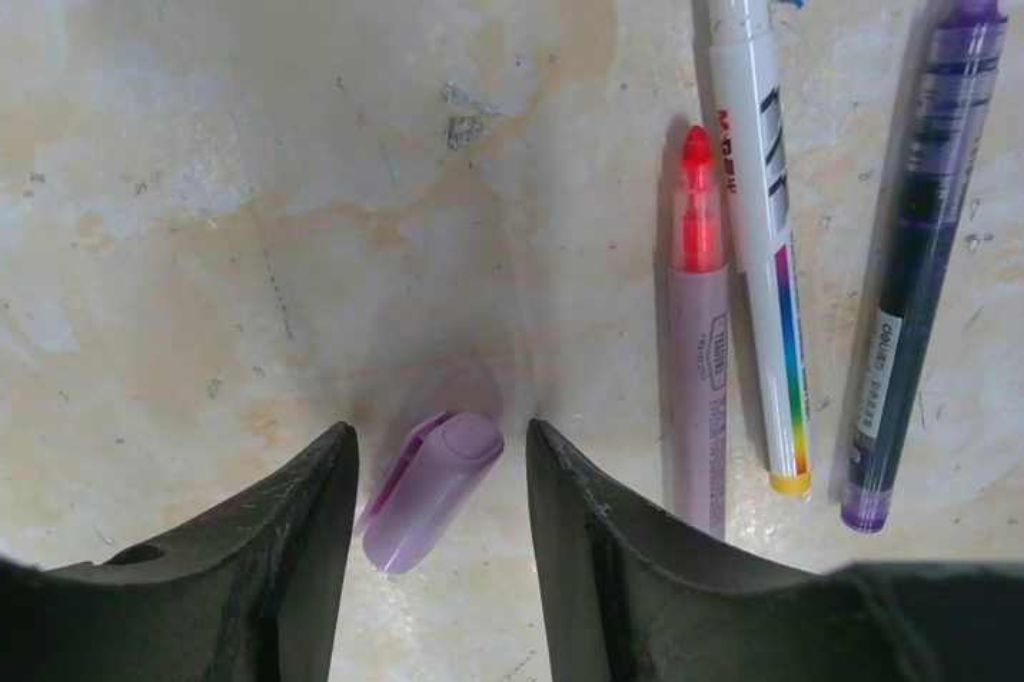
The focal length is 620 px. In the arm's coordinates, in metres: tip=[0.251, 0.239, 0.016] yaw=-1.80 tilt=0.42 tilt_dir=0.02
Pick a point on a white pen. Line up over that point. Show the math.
White pen: pixel (741, 39)
Where the gripper would land: (441, 432)
Error right in the picture ≈ 0.050 m
Error up in the picture ≈ 0.086 m
Picture right, in the arm's axes = (cos(yaw), sin(yaw)) = (cos(-1.80), sin(-1.80)) = (-0.227, -0.974)
Picture up, in the arm's axes = (-sin(yaw), cos(yaw)) = (0.974, -0.227)
Move = error right · picture right + error up · picture up = 0.050 · (-0.227, -0.974) + 0.086 · (0.974, -0.227) = (0.072, -0.068) m
Target = tip + move = (0.251, 0.239) + (0.072, -0.068) = (0.323, 0.171) m
Length of the move = √(0.072² + (-0.068)²) = 0.099 m
Already lined up (within 0.02 m)? 0.099 ≥ 0.02, so no
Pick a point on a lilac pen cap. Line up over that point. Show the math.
Lilac pen cap: pixel (451, 451)
Where the gripper would land: (441, 432)
Error right in the picture ≈ 0.004 m
Error up in the picture ≈ 0.006 m, ignoring height (the point only appears below the landing spot because of the viewpoint)
Picture right, in the arm's axes = (cos(yaw), sin(yaw)) = (cos(-1.80), sin(-1.80)) = (-0.227, -0.974)
Picture up, in the arm's axes = (-sin(yaw), cos(yaw)) = (0.974, -0.227)
Move = error right · picture right + error up · picture up = 0.004 · (-0.227, -0.974) + 0.006 · (0.974, -0.227) = (0.005, -0.005) m
Target = tip + move = (0.251, 0.239) + (0.005, -0.005) = (0.256, 0.234) m
Length of the move = √(0.005² + (-0.005)²) = 0.007 m
Already lined up (within 0.02 m)? 0.007 < 0.02, so yes
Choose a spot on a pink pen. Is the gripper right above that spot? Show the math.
Pink pen: pixel (700, 263)
Where the gripper would land: (441, 432)
Error right in the picture ≈ 0.050 m
Error up in the picture ≈ 0.047 m
Picture right, in the arm's axes = (cos(yaw), sin(yaw)) = (cos(-1.80), sin(-1.80)) = (-0.227, -0.974)
Picture up, in the arm's axes = (-sin(yaw), cos(yaw)) = (0.974, -0.227)
Move = error right · picture right + error up · picture up = 0.050 · (-0.227, -0.974) + 0.047 · (0.974, -0.227) = (0.034, -0.059) m
Target = tip + move = (0.251, 0.239) + (0.034, -0.059) = (0.285, 0.180) m
Length of the move = √(0.034² + (-0.059)²) = 0.068 m
Lined up (within 0.02 m)? 0.068 ≥ 0.02, so no
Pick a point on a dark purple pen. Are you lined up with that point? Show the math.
Dark purple pen: pixel (968, 35)
Where the gripper would land: (441, 432)
Error right in the picture ≈ 0.086 m
Error up in the picture ≈ 0.087 m
Picture right, in the arm's axes = (cos(yaw), sin(yaw)) = (cos(-1.80), sin(-1.80)) = (-0.227, -0.974)
Picture up, in the arm's axes = (-sin(yaw), cos(yaw)) = (0.974, -0.227)
Move = error right · picture right + error up · picture up = 0.086 · (-0.227, -0.974) + 0.087 · (0.974, -0.227) = (0.065, -0.104) m
Target = tip + move = (0.251, 0.239) + (0.065, -0.104) = (0.316, 0.135) m
Length of the move = √(0.065² + (-0.104)²) = 0.123 m
Lined up (within 0.02 m)? 0.123 ≥ 0.02, so no
